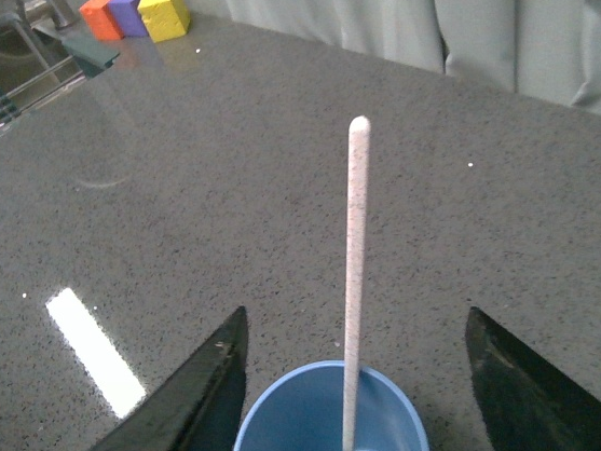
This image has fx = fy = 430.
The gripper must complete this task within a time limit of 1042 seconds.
Give me the depth of the yellow cube at (165, 13). Tell me briefly.
=> Around 702 millimeters.
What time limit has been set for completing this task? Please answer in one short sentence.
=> The time limit is 1042 seconds.
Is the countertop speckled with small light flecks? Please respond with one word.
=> Yes
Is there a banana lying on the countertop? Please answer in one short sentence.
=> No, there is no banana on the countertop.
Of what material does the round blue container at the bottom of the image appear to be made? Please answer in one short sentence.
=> It appears to be made of plastic.
Relative to the camera, is the orange cube at (101, 14) farther off than the spot at (325, 65)? Reply YES or NO.
=> YES
Is the purple cube at (132, 9) farther from the camera than the spot at (527, 138), or is it the other way around? Tell me briefly.
=> The purple cube at (132, 9).
From the camera, how far is the spot at (192, 9)? Tell me briefly.
=> Looks like 784 millimeters.
